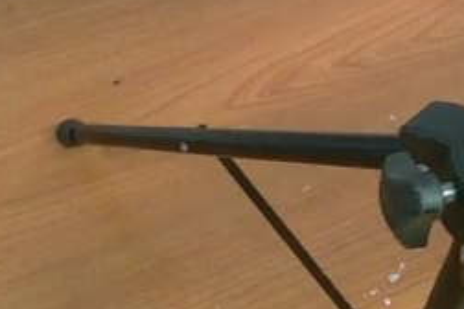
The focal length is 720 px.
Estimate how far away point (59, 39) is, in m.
0.547
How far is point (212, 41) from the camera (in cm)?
55.7
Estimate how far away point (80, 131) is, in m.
0.458
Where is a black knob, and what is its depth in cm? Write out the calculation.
Location: (413, 195)
Edge pixels: (391, 226), (426, 167)
Size in pixels = sqrt((426 - 391)^2 + (226 - 167)^2) = 69 px
Real size ≈ 2.2 cm
Depth = focal length * real size / size in pixels = 720 * 2.2 / 69 = 23.0 cm
